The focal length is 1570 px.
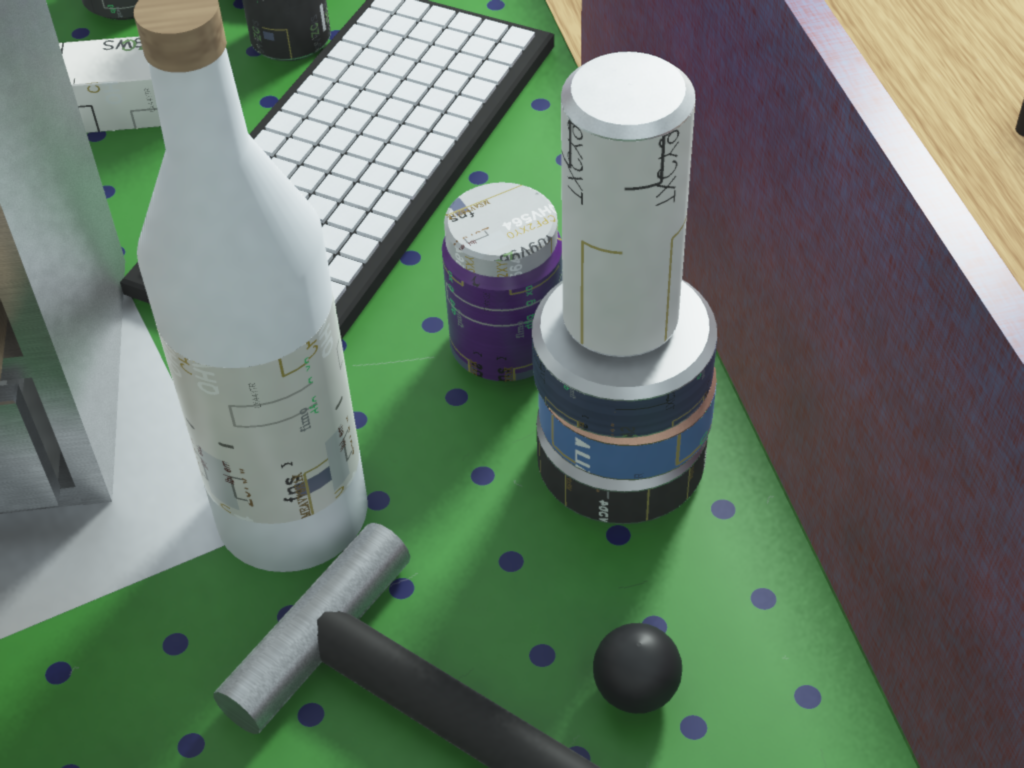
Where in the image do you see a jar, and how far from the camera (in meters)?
(498, 276), 0.774 meters

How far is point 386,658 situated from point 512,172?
0.355 metres

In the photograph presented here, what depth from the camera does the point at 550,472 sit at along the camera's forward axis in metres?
0.771

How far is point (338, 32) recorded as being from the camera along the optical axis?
1018mm

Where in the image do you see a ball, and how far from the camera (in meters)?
(637, 668), 0.679 meters

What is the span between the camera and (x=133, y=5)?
1044mm

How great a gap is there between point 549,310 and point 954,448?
21.1cm

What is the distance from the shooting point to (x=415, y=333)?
33.95 inches

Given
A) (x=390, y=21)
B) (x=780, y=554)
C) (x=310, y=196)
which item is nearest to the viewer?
(x=780, y=554)

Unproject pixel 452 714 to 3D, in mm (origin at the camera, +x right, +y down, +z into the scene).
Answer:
(-26, 144, 682)

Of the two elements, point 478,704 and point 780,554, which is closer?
point 478,704

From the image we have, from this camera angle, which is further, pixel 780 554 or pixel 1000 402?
pixel 780 554

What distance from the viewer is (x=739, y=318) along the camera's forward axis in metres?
1.052

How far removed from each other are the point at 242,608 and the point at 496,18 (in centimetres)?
45.5

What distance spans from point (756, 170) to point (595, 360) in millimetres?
296

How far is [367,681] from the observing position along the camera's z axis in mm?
701

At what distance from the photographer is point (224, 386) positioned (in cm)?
65.8

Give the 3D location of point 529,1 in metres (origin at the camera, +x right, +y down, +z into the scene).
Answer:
(0.012, -0.257, 1.057)

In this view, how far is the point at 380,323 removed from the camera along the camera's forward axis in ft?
2.847
